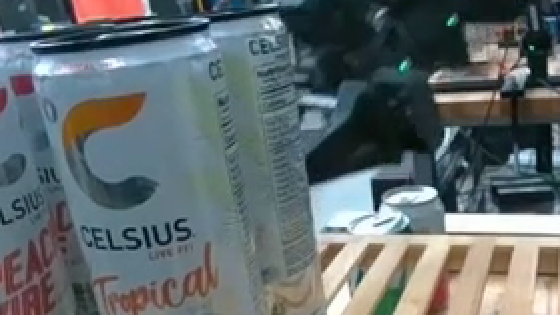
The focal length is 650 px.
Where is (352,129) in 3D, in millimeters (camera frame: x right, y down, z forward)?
(46, -17, 406)

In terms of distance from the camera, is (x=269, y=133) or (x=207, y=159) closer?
(x=207, y=159)

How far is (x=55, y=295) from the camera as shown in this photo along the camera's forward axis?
262mm

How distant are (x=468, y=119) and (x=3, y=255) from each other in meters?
1.61

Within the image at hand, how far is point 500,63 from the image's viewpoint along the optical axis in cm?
205.4

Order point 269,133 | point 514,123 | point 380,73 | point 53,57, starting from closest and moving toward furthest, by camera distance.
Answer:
point 53,57 → point 269,133 → point 380,73 → point 514,123

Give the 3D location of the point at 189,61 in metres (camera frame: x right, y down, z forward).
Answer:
(-0.025, -0.027, 0.198)

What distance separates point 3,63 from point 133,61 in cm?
8.4

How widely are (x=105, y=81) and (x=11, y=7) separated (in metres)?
4.45

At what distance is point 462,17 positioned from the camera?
0.49 meters

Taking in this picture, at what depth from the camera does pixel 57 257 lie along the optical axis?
10.35 inches

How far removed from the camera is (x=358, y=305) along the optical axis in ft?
1.11

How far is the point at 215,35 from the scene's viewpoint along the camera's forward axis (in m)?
0.24

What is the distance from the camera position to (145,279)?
20.4 centimetres

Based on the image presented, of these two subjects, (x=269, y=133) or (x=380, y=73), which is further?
(x=380, y=73)

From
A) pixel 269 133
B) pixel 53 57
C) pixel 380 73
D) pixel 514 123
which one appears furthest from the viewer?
pixel 514 123

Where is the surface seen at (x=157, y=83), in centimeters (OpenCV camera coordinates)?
(-3.4, -2.0, 19.2)

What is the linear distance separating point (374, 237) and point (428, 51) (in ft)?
0.48

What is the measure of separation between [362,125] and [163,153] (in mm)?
230

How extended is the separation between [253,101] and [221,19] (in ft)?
0.10

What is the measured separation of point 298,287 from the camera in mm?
274

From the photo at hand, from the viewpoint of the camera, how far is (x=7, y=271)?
245mm

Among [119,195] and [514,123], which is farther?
[514,123]
